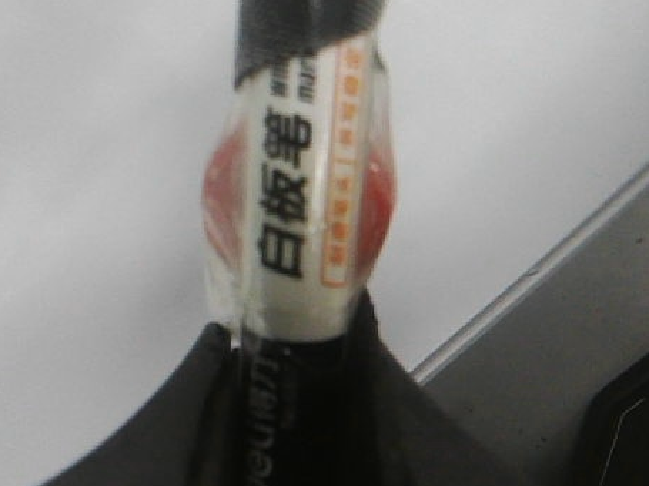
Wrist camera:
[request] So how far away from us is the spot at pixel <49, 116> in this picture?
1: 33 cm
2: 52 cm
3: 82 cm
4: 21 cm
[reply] 4
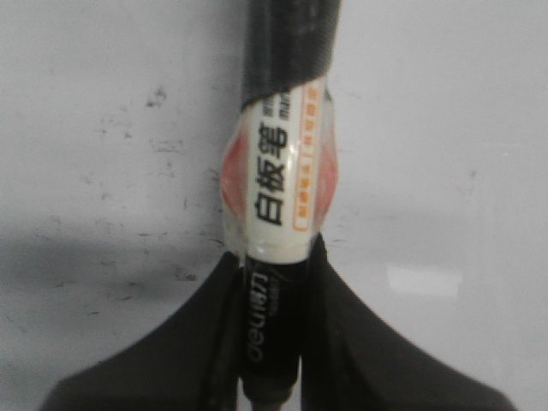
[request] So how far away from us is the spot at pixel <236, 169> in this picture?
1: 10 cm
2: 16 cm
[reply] 1
